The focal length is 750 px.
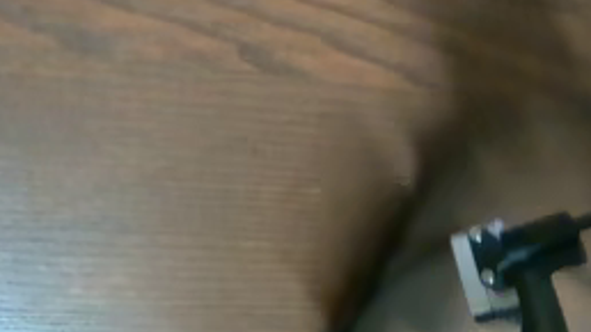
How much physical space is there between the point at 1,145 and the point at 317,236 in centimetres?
15.8

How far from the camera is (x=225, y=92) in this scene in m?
0.333

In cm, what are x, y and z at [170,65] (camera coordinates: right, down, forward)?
(-5.5, -4.4, 31.7)

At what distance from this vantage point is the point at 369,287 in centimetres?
39.0

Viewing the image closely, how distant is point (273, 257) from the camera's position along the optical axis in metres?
0.360

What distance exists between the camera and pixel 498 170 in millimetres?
418

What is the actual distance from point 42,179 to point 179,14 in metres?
0.091

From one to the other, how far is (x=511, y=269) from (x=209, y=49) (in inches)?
6.17

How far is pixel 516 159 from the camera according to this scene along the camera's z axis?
0.423 metres

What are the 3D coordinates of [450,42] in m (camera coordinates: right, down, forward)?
(0.076, -0.062, 0.388)

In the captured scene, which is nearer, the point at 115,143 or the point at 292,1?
the point at 115,143

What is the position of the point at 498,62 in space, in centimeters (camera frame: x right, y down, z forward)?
(10.3, -5.4, 40.5)

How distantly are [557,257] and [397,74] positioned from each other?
0.111 meters

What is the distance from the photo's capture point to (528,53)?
41.4cm

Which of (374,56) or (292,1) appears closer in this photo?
(292,1)

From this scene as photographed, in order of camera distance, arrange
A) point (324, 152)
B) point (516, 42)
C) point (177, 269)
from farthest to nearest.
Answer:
point (516, 42) → point (324, 152) → point (177, 269)

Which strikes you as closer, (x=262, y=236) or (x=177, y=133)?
(x=177, y=133)

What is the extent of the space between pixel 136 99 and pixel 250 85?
5.4cm

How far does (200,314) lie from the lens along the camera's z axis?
0.345 m

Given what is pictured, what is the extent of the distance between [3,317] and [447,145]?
23.4 centimetres

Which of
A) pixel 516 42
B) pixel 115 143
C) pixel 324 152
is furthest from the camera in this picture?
pixel 516 42

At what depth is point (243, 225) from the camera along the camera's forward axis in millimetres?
349

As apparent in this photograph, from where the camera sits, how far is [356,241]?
38.1cm
